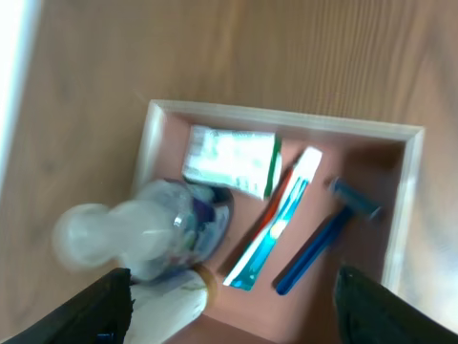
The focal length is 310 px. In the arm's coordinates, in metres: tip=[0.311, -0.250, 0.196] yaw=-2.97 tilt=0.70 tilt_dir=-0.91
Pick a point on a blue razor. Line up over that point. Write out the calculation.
Blue razor: at (324, 243)
Spot straight below the gripper: (308, 240)
Error right in the image ≈ 0.015 m
Error up in the image ≈ -0.002 m
Image right, in the arm's axes = (cos(yaw), sin(yaw)) = (cos(-2.97), sin(-2.97)) = (-0.985, -0.171)
Image up, in the arm's axes = (-sin(yaw), cos(yaw)) = (0.171, -0.985)
Move = error right · image right + error up · image up = 0.015 · (-0.985, -0.171) + (-0.002) · (0.171, -0.985) = (-0.015, -0.001) m
New position = tip + move = (0.311, -0.250) + (-0.015, -0.001) = (0.296, -0.251) m
Distance to move = √((-0.015)² + (-0.001)²) = 0.015 m
Lined up before moving (within 0.02 m)? 0.015 < 0.02, so yes
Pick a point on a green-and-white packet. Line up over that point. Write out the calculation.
Green-and-white packet: at (232, 160)
Spot straight below the gripper: (308, 240)
Error right in the image ≈ -0.064 m
Error up in the image ≈ 0.074 m
Image right, in the arm's axes = (cos(yaw), sin(yaw)) = (cos(-2.97), sin(-2.97)) = (-0.985, -0.171)
Image up, in the arm's axes = (-sin(yaw), cos(yaw)) = (0.171, -0.985)
Move = error right · image right + error up · image up = -0.064 · (-0.985, -0.171) + 0.074 · (0.171, -0.985) = (0.076, -0.062) m
New position = tip + move = (0.311, -0.250) + (0.076, -0.062) = (0.387, -0.312) m
Distance to move = √(0.076² + (-0.062)²) = 0.098 m
Lined up before moving (within 0.02 m)? 0.098 ≥ 0.02, so no
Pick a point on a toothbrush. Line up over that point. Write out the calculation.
Toothbrush: at (274, 232)
Spot straight below the gripper: (308, 240)
Error right in the image ≈ -0.029 m
Error up in the image ≈ 0.007 m
Image right, in the arm's axes = (cos(yaw), sin(yaw)) = (cos(-2.97), sin(-2.97)) = (-0.985, -0.171)
Image up, in the arm's axes = (-sin(yaw), cos(yaw)) = (0.171, -0.985)
Move = error right · image right + error up · image up = -0.029 · (-0.985, -0.171) + 0.007 · (0.171, -0.985) = (0.030, -0.002) m
New position = tip + move = (0.311, -0.250) + (0.030, -0.002) = (0.341, -0.252) m
Distance to move = √(0.030² + (-0.002)²) = 0.030 m
Lined up before moving (within 0.02 m)? 0.030 ≥ 0.02, so no
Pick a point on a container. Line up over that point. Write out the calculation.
Container: at (407, 206)
Spot straight below the gripper: (308, 240)
Error right in the image ≈ 0.070 m
Error up in the image ≈ 0.027 m
Image right, in the arm's axes = (cos(yaw), sin(yaw)) = (cos(-2.97), sin(-2.97)) = (-0.985, -0.171)
Image up, in the arm's axes = (-sin(yaw), cos(yaw)) = (0.171, -0.985)
Move = error right · image right + error up · image up = 0.070 · (-0.985, -0.171) + 0.027 · (0.171, -0.985) = (-0.064, -0.039) m
New position = tip + move = (0.311, -0.250) + (-0.064, -0.039) = (0.247, -0.289) m
Distance to move = √((-0.064)² + (-0.039)²) = 0.075 m
Lined up before moving (within 0.02 m)? 0.075 ≥ 0.02, so no
